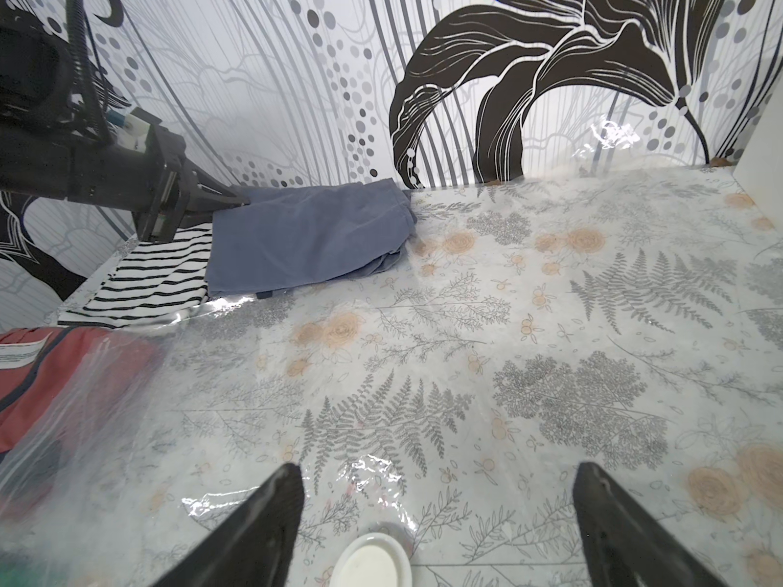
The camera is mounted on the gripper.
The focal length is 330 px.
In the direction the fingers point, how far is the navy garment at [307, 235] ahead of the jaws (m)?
approx. 0.341 m
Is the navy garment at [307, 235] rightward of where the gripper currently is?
nope
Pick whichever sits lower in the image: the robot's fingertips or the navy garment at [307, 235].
the robot's fingertips
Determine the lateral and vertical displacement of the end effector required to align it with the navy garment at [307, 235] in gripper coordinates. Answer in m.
0.169 m left; 0.037 m down
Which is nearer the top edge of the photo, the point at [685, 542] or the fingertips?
the fingertips
